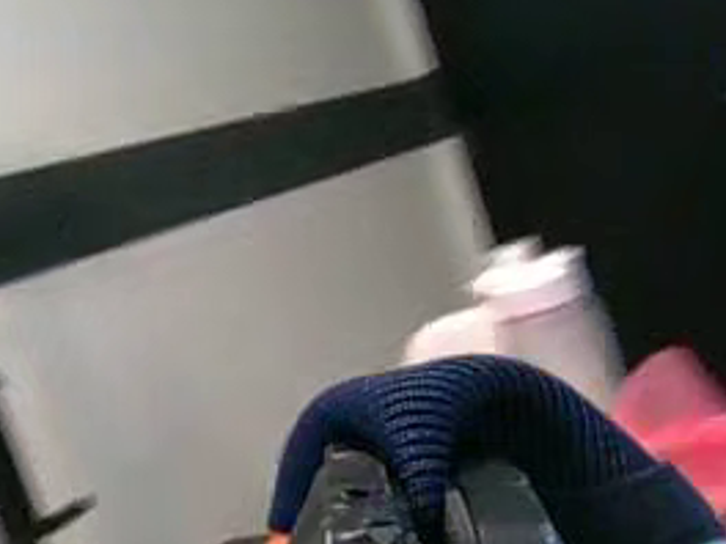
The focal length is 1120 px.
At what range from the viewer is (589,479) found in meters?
0.118

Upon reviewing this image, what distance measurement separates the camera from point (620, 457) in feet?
0.395

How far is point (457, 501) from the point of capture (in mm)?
92

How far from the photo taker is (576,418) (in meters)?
0.119

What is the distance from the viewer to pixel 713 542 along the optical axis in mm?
123

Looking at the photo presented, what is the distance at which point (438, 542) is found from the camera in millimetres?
91

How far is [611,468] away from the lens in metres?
0.119

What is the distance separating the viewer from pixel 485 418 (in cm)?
11.2

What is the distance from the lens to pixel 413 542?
8.8 cm
